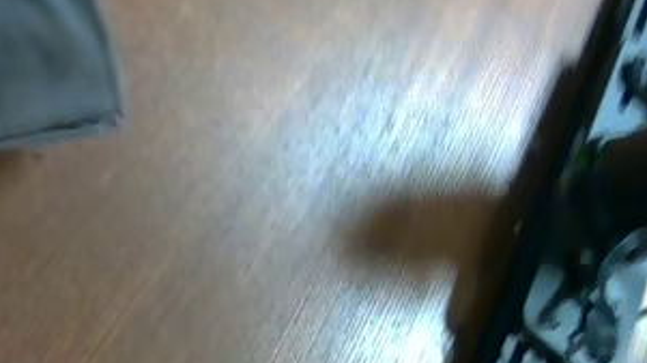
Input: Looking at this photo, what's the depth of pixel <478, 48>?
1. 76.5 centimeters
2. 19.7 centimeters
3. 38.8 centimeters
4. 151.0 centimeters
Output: 3.
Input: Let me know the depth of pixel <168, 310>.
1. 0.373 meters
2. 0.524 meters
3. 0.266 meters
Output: 3.
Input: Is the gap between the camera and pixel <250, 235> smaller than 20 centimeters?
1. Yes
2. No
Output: 2.
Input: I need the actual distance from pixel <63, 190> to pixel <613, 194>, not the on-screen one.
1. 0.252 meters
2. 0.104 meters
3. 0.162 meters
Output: 1.
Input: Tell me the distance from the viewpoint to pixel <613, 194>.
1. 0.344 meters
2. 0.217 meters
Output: 1.
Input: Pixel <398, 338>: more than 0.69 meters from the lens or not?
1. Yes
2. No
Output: 2.
